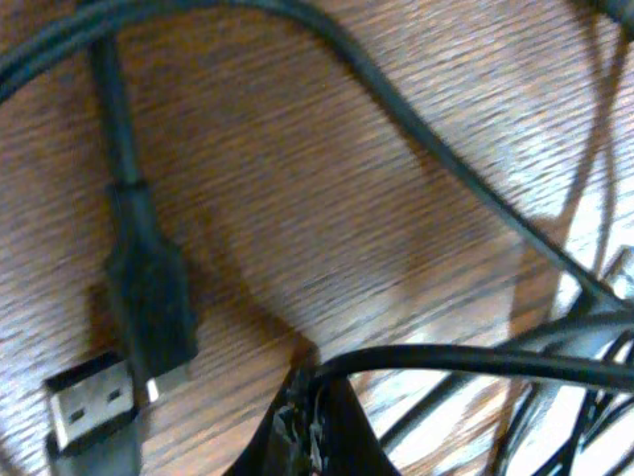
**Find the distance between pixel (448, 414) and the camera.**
11.9 centimeters

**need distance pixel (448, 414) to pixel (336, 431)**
6.7 centimeters

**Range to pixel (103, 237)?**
7.1 centimeters

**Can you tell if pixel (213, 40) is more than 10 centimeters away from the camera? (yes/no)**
no

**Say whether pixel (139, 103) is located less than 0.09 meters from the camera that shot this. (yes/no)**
yes

